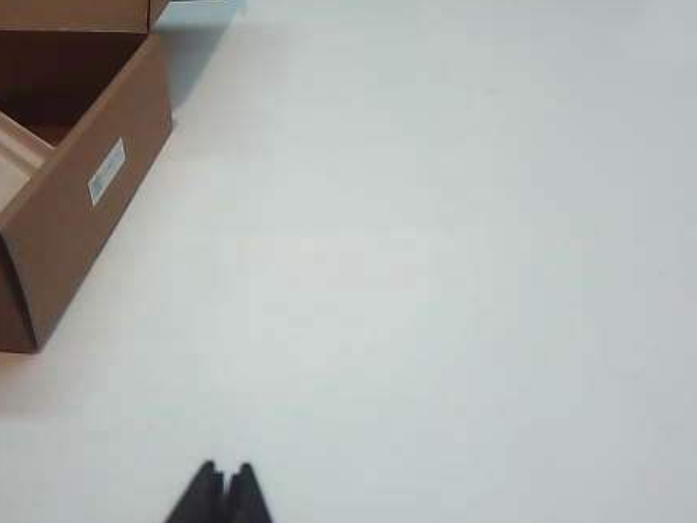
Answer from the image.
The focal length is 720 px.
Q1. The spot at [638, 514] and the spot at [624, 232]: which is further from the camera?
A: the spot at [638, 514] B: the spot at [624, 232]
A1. B

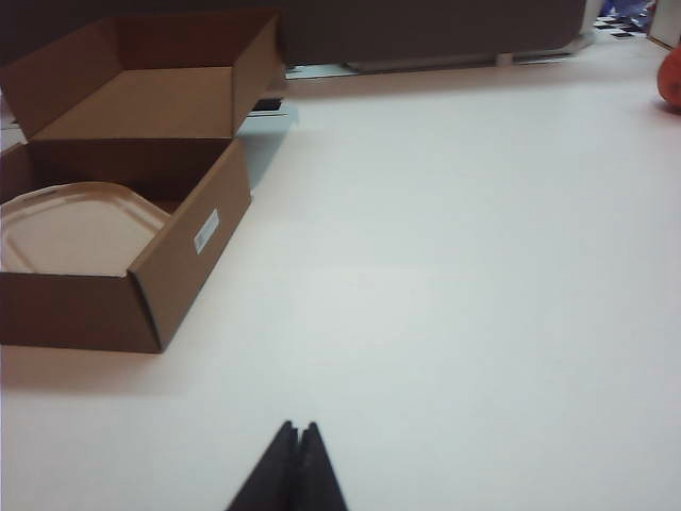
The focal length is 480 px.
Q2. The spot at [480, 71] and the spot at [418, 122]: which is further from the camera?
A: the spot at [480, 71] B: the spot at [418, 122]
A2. A

